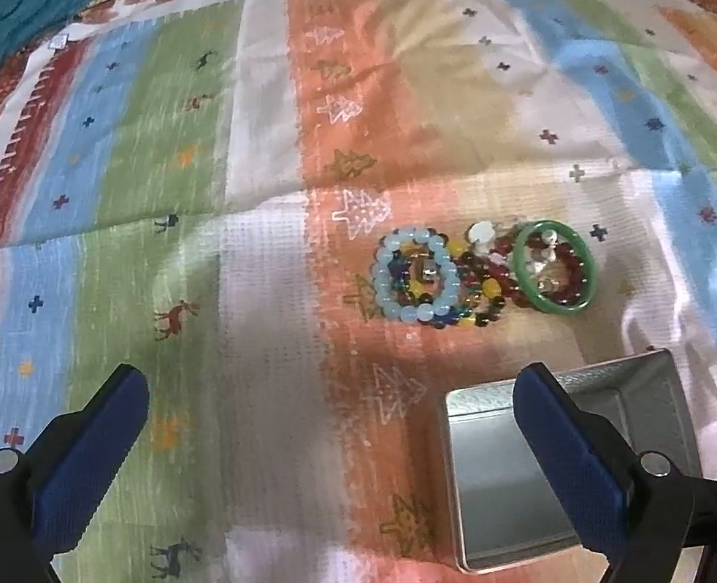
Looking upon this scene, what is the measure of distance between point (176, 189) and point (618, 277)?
1.204 feet

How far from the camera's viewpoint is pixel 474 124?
38.5 cm

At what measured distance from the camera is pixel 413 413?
270 millimetres

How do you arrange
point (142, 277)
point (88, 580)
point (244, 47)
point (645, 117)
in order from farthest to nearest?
point (244, 47), point (645, 117), point (142, 277), point (88, 580)

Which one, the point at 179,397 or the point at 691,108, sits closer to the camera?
the point at 179,397

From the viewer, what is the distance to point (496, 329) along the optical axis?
0.298m

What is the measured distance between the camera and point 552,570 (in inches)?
8.34

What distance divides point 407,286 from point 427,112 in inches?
7.29

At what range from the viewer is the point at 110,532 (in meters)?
0.216

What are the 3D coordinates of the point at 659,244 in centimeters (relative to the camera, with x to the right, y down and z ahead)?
(25.6, -3.3, 31.8)

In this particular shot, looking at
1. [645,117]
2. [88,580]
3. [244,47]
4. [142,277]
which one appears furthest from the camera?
[244,47]

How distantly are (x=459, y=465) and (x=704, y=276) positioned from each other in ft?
0.891

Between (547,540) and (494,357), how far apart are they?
12.8cm

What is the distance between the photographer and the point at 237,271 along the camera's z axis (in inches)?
12.23

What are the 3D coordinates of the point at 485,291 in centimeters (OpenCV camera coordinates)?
(9.0, 0.1, 31.0)

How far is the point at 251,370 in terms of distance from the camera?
275 millimetres

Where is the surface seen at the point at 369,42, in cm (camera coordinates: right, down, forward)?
(1.6, -27.8, 45.0)

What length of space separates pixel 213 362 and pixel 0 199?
12.63 inches

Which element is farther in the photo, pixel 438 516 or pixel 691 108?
pixel 691 108

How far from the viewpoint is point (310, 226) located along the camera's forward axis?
327mm

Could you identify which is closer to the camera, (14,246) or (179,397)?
(179,397)

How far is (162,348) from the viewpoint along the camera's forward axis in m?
0.283

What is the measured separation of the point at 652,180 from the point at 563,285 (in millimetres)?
159
